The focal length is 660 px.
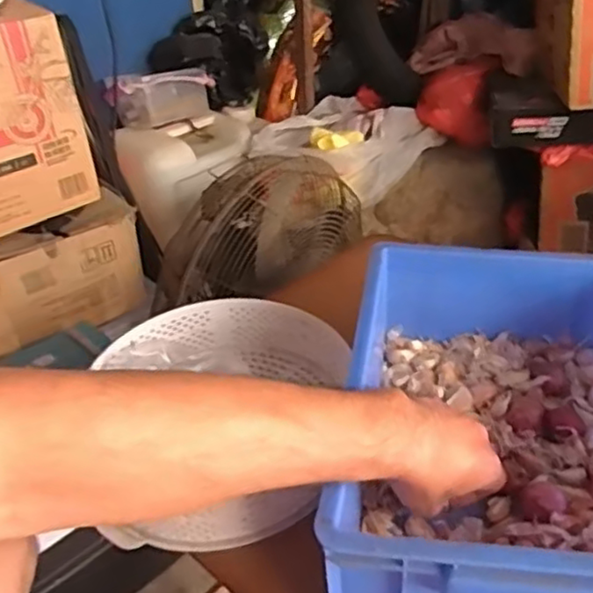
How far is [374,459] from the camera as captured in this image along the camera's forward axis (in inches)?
16.10

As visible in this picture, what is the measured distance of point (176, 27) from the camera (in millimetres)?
1356

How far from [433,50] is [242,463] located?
4.433 ft

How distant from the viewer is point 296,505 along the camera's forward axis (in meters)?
0.547

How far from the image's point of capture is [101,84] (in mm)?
1340

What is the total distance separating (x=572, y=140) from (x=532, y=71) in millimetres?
209

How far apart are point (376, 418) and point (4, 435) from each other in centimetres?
20.9

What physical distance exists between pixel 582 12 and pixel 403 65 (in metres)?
0.642

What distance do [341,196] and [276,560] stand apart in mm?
881

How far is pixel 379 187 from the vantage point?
137.2 cm

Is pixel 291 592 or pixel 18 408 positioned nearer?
pixel 18 408

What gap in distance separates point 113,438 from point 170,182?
1.024 m

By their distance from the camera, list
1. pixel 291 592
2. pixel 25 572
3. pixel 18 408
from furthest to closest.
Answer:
1. pixel 25 572
2. pixel 291 592
3. pixel 18 408

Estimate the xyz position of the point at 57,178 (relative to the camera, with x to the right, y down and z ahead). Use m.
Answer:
(-0.297, -0.154, 0.883)

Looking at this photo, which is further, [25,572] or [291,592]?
[25,572]

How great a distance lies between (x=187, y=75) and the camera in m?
1.324

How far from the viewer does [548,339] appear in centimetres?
66.3

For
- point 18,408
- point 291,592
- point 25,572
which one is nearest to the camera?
point 18,408

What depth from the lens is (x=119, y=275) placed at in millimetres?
1101

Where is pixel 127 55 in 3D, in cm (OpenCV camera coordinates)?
(-32.1, -47.6, 132.3)

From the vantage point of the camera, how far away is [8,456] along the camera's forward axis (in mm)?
293

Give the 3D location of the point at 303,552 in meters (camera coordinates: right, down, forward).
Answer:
(0.009, 0.191, 0.513)

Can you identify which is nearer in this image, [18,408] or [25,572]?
[18,408]
